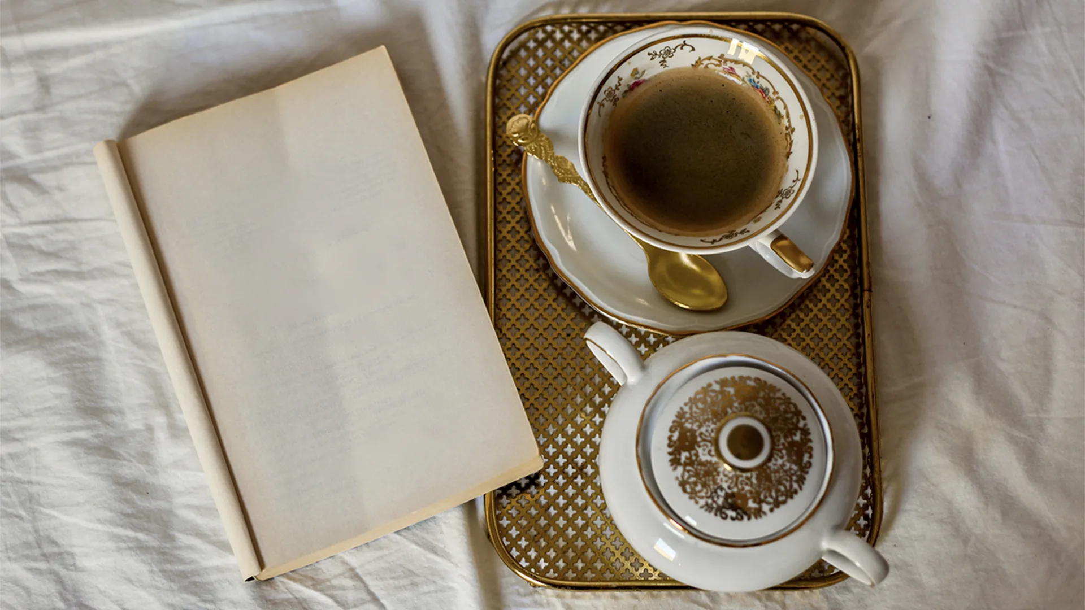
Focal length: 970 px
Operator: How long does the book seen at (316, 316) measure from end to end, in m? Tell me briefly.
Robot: Roughly 0.21 m at its longest.
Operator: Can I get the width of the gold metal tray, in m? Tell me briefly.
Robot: Somewhere near 0.18 m.
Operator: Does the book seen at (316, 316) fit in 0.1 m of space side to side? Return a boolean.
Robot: false
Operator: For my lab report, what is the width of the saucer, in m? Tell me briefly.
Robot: Roughly 0.14 m.
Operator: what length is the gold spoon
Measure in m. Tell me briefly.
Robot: Maybe 0.12 m.
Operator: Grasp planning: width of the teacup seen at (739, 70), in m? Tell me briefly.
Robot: Close to 0.10 m.
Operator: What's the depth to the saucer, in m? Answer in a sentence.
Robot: Its depth is about 0.44 m.
